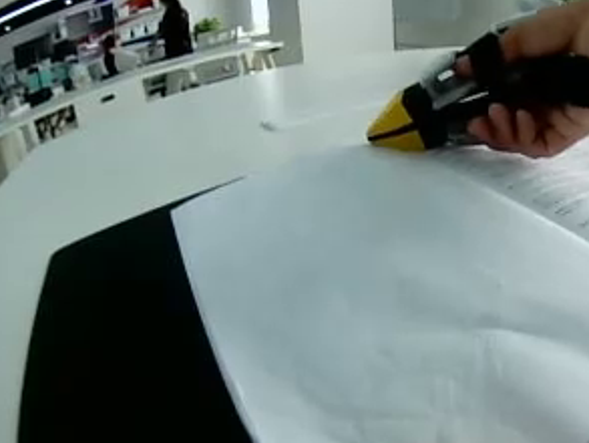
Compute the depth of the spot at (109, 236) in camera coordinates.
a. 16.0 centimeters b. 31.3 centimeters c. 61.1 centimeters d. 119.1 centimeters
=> b. 31.3 centimeters
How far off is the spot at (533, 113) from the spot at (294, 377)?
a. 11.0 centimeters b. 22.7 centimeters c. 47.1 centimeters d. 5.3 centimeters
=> b. 22.7 centimeters
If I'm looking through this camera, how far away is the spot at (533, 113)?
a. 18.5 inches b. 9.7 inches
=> b. 9.7 inches
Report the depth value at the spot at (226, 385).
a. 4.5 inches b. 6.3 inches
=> b. 6.3 inches
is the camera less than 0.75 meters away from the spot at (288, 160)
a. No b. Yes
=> b. Yes
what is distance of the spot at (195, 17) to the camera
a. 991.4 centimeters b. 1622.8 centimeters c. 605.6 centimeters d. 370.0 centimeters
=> c. 605.6 centimeters
